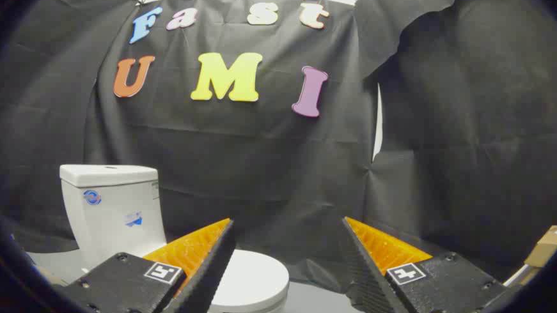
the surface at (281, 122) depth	1120 millimeters
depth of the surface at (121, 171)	505 millimeters
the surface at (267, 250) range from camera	1198 millimeters
